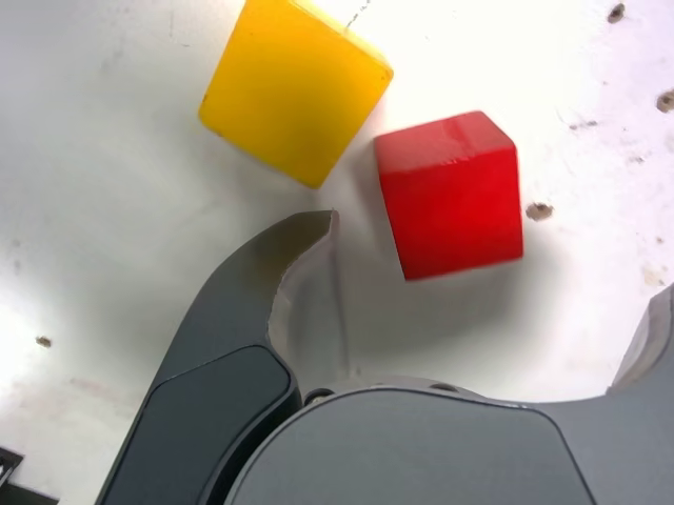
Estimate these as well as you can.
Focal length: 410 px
(1) At which pixel can you see a yellow cube, and how far away, in cm? Answer "can't see it" if you can't see it.
Solution: <295, 91>, 10.8 centimeters
